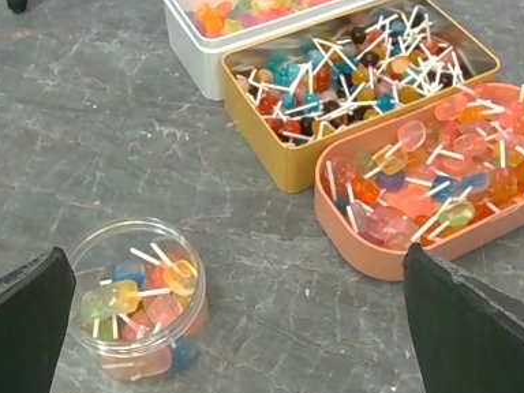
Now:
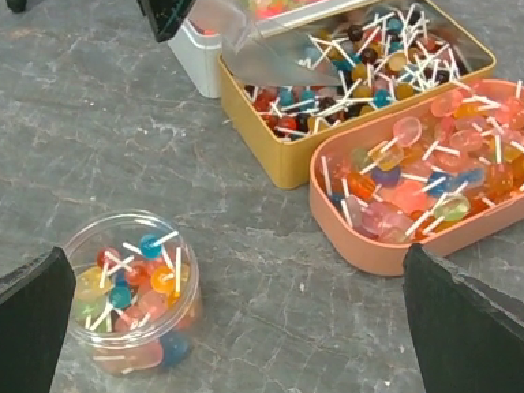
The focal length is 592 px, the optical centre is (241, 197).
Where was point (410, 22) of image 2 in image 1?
[413, 24]
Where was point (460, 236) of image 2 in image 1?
[465, 241]
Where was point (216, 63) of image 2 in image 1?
[219, 66]
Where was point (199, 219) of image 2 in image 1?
[204, 223]
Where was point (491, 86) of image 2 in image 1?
[495, 90]
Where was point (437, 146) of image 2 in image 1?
[441, 150]
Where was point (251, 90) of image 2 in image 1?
[255, 93]
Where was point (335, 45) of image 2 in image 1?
[337, 47]
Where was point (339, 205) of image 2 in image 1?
[344, 210]
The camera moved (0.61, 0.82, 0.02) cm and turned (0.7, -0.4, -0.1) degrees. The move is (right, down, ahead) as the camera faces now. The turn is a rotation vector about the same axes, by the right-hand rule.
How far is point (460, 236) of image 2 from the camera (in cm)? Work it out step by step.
Same point in image 1: (465, 241)
Lens distortion: small
Corrected for the turn = (465, 241) rotated by (-0.7, 0.4, 0.1) degrees = (470, 249)
Shift in y = 249 - 236 = 13 px
Pixels from centre = 249 - 197 = 52 px
Depth = (focal length × move down - pixels from centre × move ahead) / shift = (592 × 0.82 - 52 × 0.02) / 13 = (485.44 - 1.04) / 13 = 484.4 / 13 = 37.3 cm
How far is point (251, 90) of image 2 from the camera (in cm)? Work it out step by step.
Same point in image 1: (255, 93)
Lens distortion: small
Corrected for the turn = (255, 93) rotated by (-0.7, 0.4, 0.1) degrees = (259, 100)
Shift in y = 100 - 90 = 10 px
Pixels from centre = 100 - 197 = -97 px
Depth = (focal length × move down - pixels from centre × move ahead) / shift = (592 × 0.82 - (-97) × 0.02) / 10 = (485.44 - (-1.94)) / 10 = 487.38 / 10 = 48.7 cm
